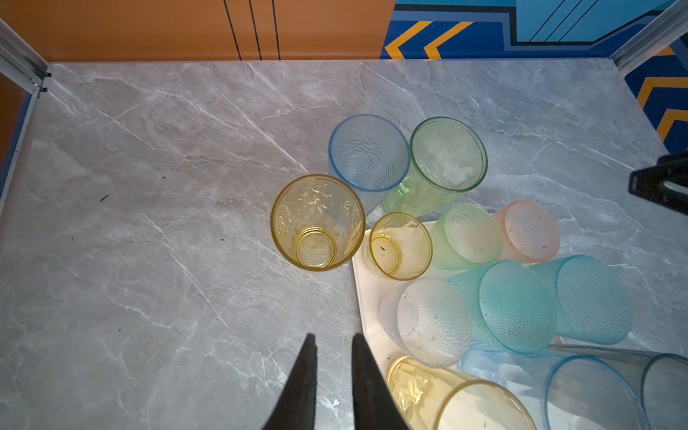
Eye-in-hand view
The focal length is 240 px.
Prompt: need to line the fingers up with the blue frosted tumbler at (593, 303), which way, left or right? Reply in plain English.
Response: Right, as far as I can tell.

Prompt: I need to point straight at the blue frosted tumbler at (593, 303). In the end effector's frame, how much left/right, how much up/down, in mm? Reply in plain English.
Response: The gripper should go 258 mm to the right and 96 mm down.

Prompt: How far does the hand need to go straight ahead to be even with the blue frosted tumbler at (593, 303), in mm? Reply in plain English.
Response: Close to 110 mm.

